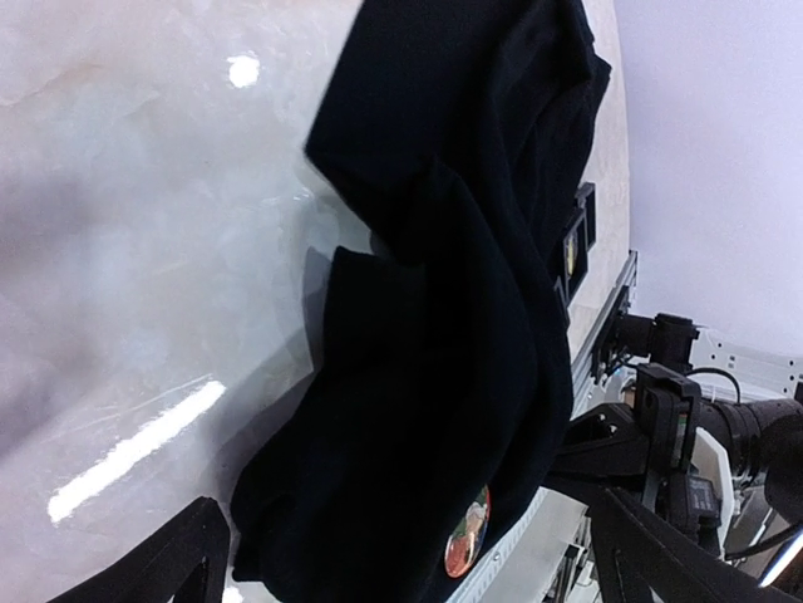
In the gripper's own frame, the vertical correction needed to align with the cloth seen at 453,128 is 3.0 in up.
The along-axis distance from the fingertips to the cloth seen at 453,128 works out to 6.5 in.
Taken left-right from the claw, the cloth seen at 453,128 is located 1.0 in right.
